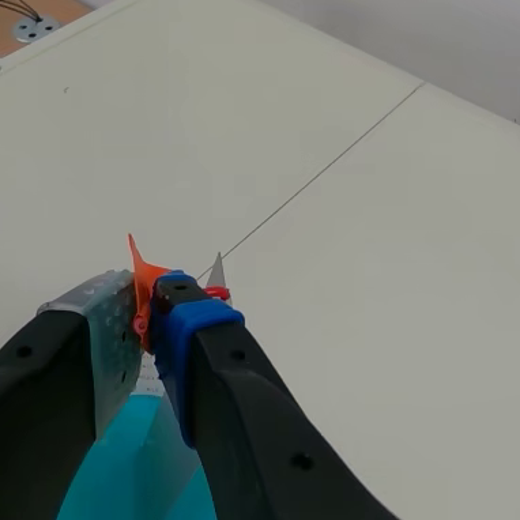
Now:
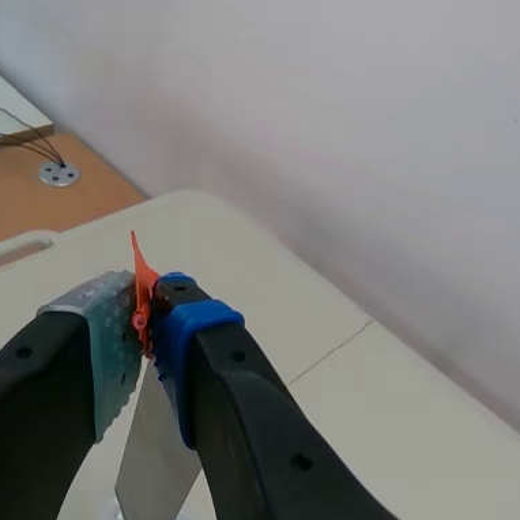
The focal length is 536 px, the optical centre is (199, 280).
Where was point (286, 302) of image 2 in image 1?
[307, 82]
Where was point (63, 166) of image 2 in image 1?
[39, 20]
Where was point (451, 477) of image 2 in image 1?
out of view
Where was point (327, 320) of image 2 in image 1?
[363, 93]
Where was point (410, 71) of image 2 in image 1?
out of view
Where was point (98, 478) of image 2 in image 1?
hidden
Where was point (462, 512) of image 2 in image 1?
out of view
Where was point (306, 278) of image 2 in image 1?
[331, 50]
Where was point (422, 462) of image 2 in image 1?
[514, 240]
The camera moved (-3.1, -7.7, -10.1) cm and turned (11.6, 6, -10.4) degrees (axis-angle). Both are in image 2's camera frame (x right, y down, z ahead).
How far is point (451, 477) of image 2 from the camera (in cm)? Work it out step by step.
Match in image 1: out of view, so can't triangulate
Depth by eye ≈ 43.9 cm
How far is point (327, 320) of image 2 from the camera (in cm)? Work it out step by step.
Match in image 1: (363, 93)
Lens distortion: small
Without the rotation = (363, 93) rotated by (-11.6, -6, 10.4) degrees = (317, 236)
Shift in y = 236 − 320 = -84 px
Pixels from centre = 236 − 280 = -44 px
Depth = (focal length × move down − pixels from centre × move ahead) ÷ shift = (536 × (-7.7) − (-44) × (-10.1)) ÷ (-84) = (-4127.2 − 444.4) ÷ (-84) = -4571.6 ÷ (-84) = 54.4 cm
